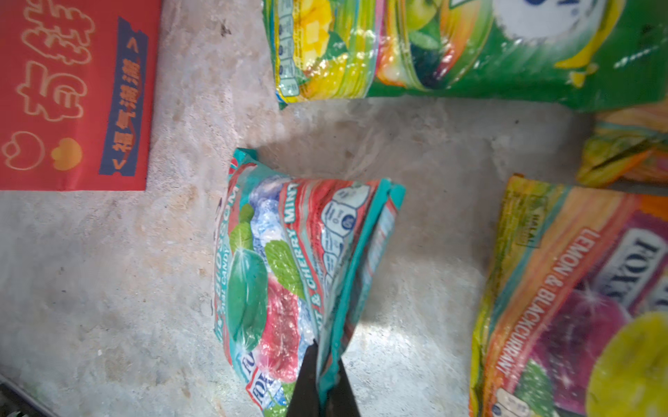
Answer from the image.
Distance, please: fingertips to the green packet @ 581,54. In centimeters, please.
approximately 15.0 centimeters

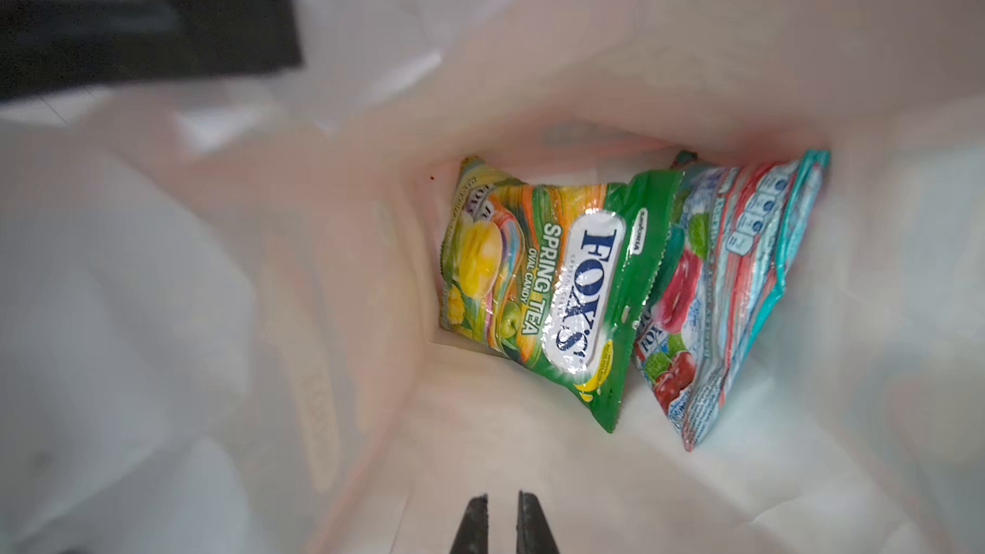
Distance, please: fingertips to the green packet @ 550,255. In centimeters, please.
approximately 15.2 centimeters

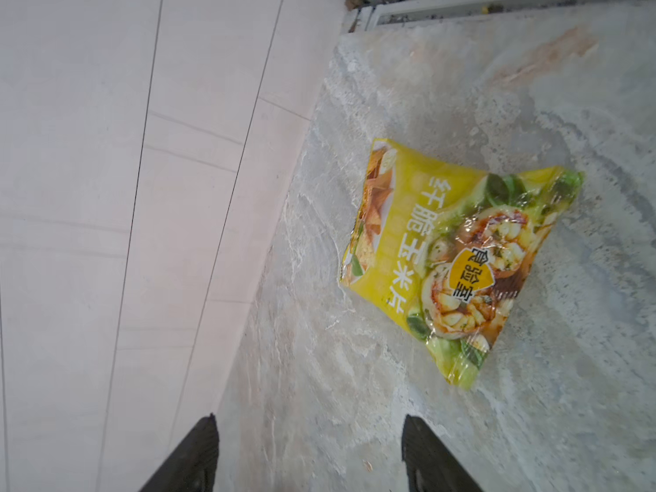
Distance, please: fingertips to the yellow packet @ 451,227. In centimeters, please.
approximately 14.6 centimeters

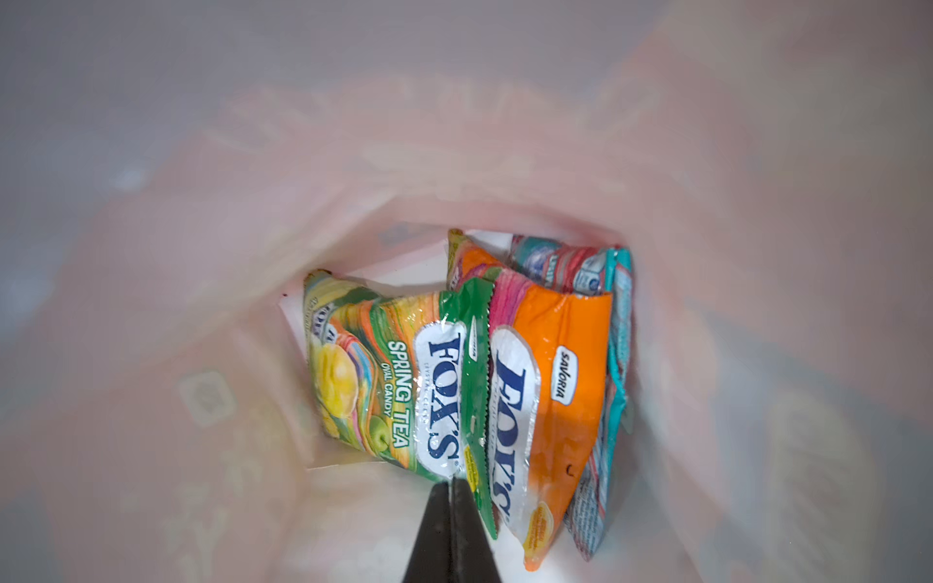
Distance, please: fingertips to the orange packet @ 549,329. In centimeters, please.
approximately 6.5 centimeters

